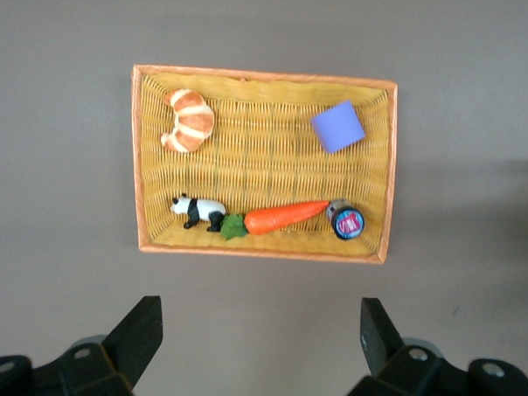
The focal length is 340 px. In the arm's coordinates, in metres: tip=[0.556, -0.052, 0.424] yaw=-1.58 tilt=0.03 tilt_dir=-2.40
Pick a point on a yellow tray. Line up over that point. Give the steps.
Yellow tray: pixel (263, 159)
Where the gripper would land: (271, 198)
Gap right in the picture: about -0.012 m
Gap up in the picture: about 0.067 m
Picture right, in the arm's axes = (cos(yaw), sin(yaw)) = (cos(-1.58), sin(-1.58)) = (-0.009, -1.000)
Picture up, in the arm's axes = (-sin(yaw), cos(yaw)) = (1.000, -0.009)
Move = gap right * picture right + gap up * picture up = -0.012 * (-0.009, -1.000) + 0.067 * (1.000, -0.009) = (0.067, 0.011) m
Goal = tip + move = (0.556, -0.052) + (0.067, 0.011) = (0.623, -0.041) m
Length of the move = sqrt(0.067^2 + 0.011^2) = 0.068 m
Already lined up (within 0.02 m)? 0.068 >= 0.02, so no
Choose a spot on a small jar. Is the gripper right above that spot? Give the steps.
Small jar: pixel (346, 220)
Where the gripper would land: (271, 198)
Gap right in the picture: about 0.113 m
Gap up in the picture: about -0.024 m
Picture right, in the arm's axes = (cos(yaw), sin(yaw)) = (cos(-1.58), sin(-1.58)) = (-0.009, -1.000)
Picture up, in the arm's axes = (-sin(yaw), cos(yaw)) = (1.000, -0.009)
Move = gap right * picture right + gap up * picture up = 0.113 * (-0.009, -1.000) + (-0.024) * (1.000, -0.009) = (-0.025, -0.113) m
Goal = tip + move = (0.556, -0.052) + (-0.025, -0.113) = (0.531, -0.165) m
Length of the move = sqrt((-0.025)^2 + (-0.113)^2) = 0.116 m
Lined up (within 0.02 m)? 0.116 >= 0.02, so no
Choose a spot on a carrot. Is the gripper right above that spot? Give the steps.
Carrot: pixel (265, 220)
Where the gripper would land: (271, 198)
Gap right in the picture: about -0.011 m
Gap up in the picture: about -0.033 m
Picture right, in the arm's axes = (cos(yaw), sin(yaw)) = (cos(-1.58), sin(-1.58)) = (-0.009, -1.000)
Picture up, in the arm's axes = (-sin(yaw), cos(yaw)) = (1.000, -0.009)
Move = gap right * picture right + gap up * picture up = -0.011 * (-0.009, -1.000) + (-0.033) * (1.000, -0.009) = (-0.033, 0.011) m
Goal = tip + move = (0.556, -0.052) + (-0.033, 0.011) = (0.523, -0.041) m
Length of the move = sqrt((-0.033)^2 + 0.011^2) = 0.035 m
Lined up (within 0.02 m)? 0.035 >= 0.02, so no
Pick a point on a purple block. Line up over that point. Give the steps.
Purple block: pixel (336, 127)
Where the gripper would land: (271, 198)
Gap right in the picture: about 0.101 m
Gap up in the picture: about 0.115 m
Picture right, in the arm's axes = (cos(yaw), sin(yaw)) = (cos(-1.58), sin(-1.58)) = (-0.009, -1.000)
Picture up, in the arm's axes = (-sin(yaw), cos(yaw)) = (1.000, -0.009)
Move = gap right * picture right + gap up * picture up = 0.101 * (-0.009, -1.000) + 0.115 * (1.000, -0.009) = (0.114, -0.102) m
Goal = tip + move = (0.556, -0.052) + (0.114, -0.102) = (0.670, -0.154) m
Length of the move = sqrt(0.114^2 + (-0.102)^2) = 0.153 m
Already lined up (within 0.02 m)? 0.153 >= 0.02, so no
